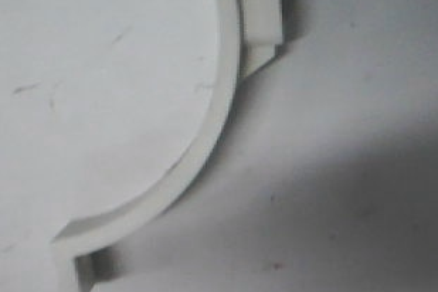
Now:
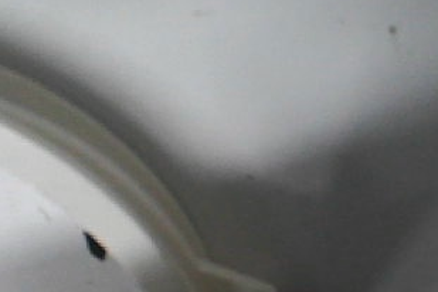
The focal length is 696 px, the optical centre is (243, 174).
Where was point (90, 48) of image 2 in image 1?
out of view
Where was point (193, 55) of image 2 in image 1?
out of view
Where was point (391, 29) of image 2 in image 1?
out of view
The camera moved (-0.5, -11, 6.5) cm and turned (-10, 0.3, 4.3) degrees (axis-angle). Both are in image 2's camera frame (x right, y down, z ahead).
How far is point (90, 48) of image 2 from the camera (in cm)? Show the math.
In image 1: out of view, so can't triangulate
Estimated depth ≈ 11.3 cm
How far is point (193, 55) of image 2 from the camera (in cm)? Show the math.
In image 1: out of view, so can't triangulate
Estimated depth ≈ 11.3 cm
